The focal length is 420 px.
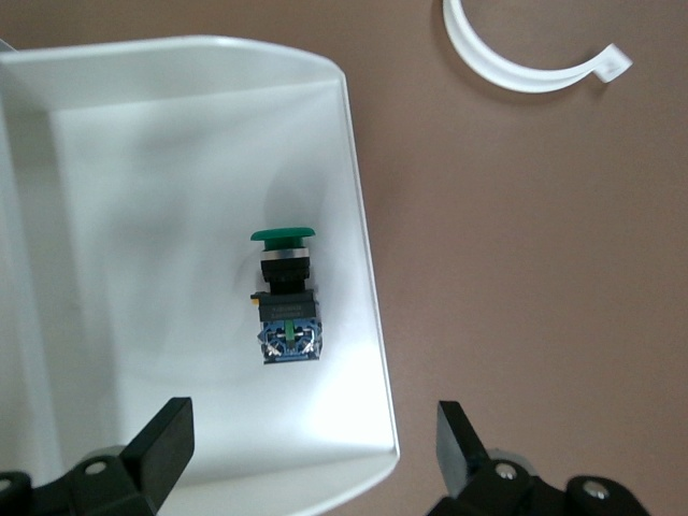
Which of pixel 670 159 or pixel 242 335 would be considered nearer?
pixel 242 335

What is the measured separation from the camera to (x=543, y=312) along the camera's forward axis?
35.7 centimetres

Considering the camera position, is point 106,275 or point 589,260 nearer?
point 106,275

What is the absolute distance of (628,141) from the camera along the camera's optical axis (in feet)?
1.206

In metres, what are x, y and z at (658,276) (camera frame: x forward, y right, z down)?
(0.363, 0.275, 0.015)

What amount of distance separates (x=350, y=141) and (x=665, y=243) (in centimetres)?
30.0

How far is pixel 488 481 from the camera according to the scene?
10.1 cm

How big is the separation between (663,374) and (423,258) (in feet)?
0.771

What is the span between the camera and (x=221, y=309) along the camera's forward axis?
27.2cm

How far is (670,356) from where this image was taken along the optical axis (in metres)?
0.360

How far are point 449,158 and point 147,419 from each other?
30.3cm

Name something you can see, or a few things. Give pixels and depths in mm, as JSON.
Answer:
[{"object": "drawer", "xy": [108, 160], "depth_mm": 272}, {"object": "button", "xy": [285, 296], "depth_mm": 245}]

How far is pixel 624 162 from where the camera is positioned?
0.367 meters

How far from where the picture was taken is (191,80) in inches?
10.49

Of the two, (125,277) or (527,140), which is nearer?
(125,277)

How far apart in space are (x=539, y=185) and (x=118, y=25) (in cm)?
38.7

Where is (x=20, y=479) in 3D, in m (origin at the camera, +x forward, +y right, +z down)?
(0.106, -0.083, 0.056)

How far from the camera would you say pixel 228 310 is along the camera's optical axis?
0.272 metres
